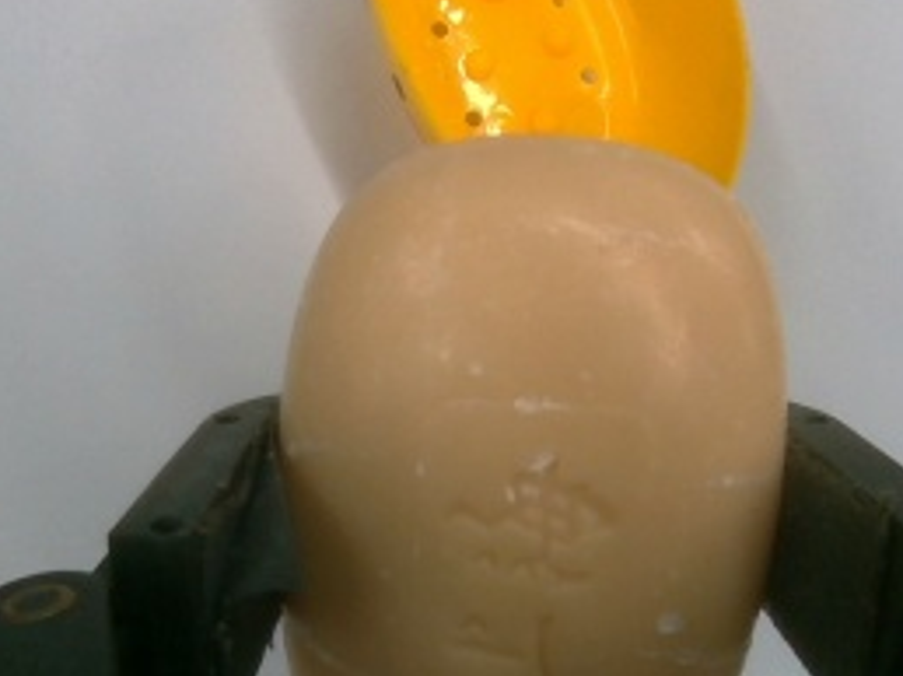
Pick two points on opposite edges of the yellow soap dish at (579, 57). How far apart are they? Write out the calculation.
Actual span ≈ 7.8 cm
Edge pixels: (397, 80), (750, 80)
Apparent span = 750 - 397 = 353 px
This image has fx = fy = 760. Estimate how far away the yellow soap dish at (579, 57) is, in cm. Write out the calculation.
Depth = focal length · actual span / apparent span = 760 · 7.8 / 353 = 16.8 cm
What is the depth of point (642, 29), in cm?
17.8
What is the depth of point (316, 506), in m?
0.084
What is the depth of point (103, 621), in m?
0.063
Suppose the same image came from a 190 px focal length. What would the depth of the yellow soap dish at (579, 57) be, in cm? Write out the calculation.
Depth = focal length · actual span / apparent span = 190 · 7.8 / 353 = 4.2 cm
